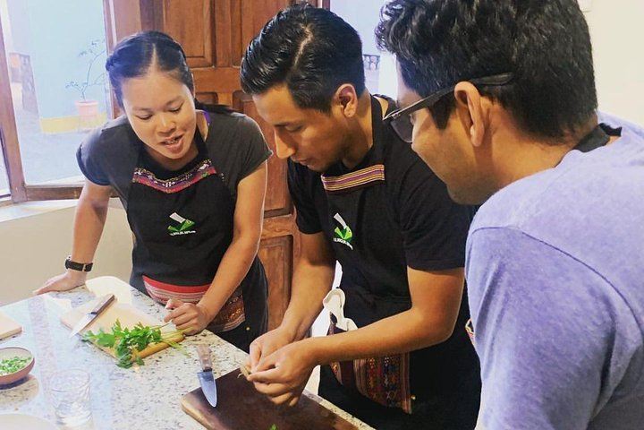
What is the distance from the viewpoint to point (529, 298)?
0.53 meters

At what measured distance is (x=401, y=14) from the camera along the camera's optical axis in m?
0.69

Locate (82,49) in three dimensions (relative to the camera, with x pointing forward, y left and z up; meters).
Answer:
(2.25, 0.90, 0.62)

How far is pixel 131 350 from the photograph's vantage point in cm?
122

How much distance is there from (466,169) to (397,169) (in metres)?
0.40

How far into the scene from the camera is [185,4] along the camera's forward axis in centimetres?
206

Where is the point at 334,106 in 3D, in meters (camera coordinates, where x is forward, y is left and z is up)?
(1.07, -0.02, 0.20)

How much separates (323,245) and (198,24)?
1.13m

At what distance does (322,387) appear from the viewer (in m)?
1.40

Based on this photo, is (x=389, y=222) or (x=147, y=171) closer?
(x=389, y=222)

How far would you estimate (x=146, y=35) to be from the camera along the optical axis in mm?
1416

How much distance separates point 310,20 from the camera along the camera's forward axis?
1.06 metres

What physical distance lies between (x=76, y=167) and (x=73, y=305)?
1.13 metres

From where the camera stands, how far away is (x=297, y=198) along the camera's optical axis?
134 centimetres

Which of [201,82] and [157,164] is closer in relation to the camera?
[157,164]

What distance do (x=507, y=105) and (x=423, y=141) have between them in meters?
0.13

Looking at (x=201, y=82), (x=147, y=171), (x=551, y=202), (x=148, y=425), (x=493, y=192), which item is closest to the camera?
(x=551, y=202)

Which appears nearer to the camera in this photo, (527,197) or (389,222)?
(527,197)

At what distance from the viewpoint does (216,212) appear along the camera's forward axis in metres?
1.53

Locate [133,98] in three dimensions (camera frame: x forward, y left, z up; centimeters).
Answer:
(137, 43, 27)

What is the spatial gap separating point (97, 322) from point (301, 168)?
570mm

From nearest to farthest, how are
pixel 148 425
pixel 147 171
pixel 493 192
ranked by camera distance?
pixel 493 192, pixel 148 425, pixel 147 171

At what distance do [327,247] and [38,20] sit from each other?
150 centimetres
